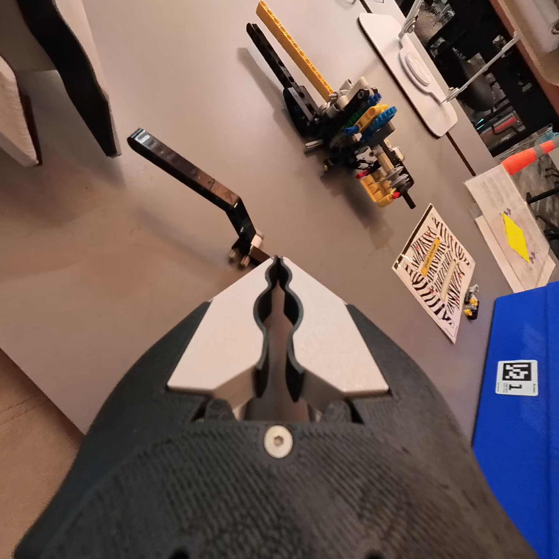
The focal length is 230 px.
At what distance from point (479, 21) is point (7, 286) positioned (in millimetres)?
2018

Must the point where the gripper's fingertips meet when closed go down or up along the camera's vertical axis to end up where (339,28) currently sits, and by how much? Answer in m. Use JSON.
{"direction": "up", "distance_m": 0.327}

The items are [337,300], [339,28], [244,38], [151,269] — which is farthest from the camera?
[339,28]

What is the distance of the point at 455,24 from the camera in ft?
5.074

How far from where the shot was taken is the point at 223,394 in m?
0.065

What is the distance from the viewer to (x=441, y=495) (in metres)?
0.043

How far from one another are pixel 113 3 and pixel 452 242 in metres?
0.393

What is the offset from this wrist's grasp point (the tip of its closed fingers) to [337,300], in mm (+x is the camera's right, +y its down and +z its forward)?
(24, 23, -56)

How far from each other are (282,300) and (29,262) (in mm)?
129

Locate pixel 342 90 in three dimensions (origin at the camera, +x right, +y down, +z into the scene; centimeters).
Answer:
(5.4, -16.1, 20.0)

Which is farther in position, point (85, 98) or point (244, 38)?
point (244, 38)

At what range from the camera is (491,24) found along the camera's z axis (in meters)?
1.156

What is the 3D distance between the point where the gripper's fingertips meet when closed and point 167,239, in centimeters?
6.7

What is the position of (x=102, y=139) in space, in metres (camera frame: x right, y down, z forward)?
(-0.087, -0.068, 0.115)

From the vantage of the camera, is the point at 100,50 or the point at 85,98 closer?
the point at 85,98

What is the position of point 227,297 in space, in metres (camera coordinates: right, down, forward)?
(-0.021, 0.008, 0.097)

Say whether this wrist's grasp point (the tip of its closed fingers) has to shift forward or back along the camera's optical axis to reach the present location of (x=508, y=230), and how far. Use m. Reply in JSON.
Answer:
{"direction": "forward", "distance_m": 0.273}

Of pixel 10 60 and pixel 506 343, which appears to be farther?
pixel 506 343

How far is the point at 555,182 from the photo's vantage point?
4.351m

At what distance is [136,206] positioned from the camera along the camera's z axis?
0.433 ft

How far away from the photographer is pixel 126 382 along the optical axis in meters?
0.065

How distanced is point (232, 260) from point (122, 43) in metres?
0.161

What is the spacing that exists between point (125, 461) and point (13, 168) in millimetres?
144

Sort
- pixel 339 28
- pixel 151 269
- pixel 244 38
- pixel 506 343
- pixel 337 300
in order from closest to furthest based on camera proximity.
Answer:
1. pixel 337 300
2. pixel 151 269
3. pixel 244 38
4. pixel 506 343
5. pixel 339 28

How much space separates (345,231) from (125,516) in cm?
21.0

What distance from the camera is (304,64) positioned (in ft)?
0.695

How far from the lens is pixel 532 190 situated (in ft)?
11.701
